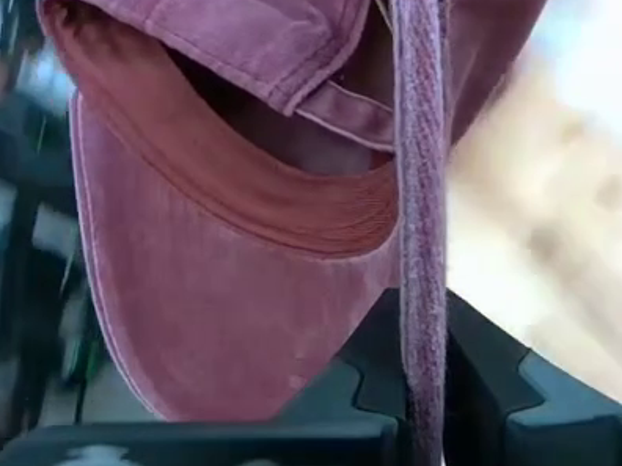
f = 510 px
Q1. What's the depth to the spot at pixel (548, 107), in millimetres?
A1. 457mm.

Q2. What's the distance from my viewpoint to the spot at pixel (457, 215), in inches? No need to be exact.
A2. 19in.

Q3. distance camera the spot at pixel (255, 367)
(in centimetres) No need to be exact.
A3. 16cm.

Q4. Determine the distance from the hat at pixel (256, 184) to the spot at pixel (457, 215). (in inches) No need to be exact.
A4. 14in.

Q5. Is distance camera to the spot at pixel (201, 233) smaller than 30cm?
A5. Yes.

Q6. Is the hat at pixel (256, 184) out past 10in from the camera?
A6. No.

